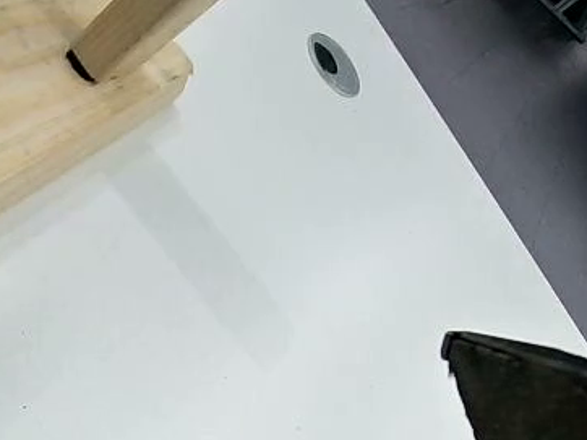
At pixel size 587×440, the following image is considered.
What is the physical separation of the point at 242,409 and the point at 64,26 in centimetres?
18.4

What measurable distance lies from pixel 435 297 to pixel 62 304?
0.916 feet

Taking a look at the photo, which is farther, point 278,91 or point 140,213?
point 278,91

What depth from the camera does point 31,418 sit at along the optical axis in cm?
15.3

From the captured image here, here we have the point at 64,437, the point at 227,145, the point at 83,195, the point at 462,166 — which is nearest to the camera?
the point at 64,437

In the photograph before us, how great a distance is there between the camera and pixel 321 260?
310 mm

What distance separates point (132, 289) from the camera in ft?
0.679

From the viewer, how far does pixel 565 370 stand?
0.233 ft

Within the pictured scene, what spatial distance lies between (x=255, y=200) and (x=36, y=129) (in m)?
0.136

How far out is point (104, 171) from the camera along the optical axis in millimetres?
227

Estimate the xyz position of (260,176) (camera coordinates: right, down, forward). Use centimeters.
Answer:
(-2.1, -2.6, 30.6)

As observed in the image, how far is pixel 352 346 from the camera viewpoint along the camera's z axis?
0.294 meters

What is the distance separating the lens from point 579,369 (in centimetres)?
7.0

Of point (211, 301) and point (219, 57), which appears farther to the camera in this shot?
point (219, 57)

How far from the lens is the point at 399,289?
1.162ft

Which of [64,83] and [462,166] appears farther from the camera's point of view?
[462,166]

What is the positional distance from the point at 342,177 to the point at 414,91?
0.617 ft

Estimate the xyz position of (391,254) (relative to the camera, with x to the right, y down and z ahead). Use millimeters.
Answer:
(68, 25, 367)

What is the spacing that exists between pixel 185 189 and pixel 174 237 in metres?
0.032

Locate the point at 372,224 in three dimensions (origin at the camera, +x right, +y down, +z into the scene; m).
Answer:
(0.054, 0.005, 0.367)

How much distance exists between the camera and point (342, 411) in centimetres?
26.3

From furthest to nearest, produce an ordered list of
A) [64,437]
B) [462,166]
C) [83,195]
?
1. [462,166]
2. [83,195]
3. [64,437]

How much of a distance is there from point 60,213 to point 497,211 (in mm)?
435
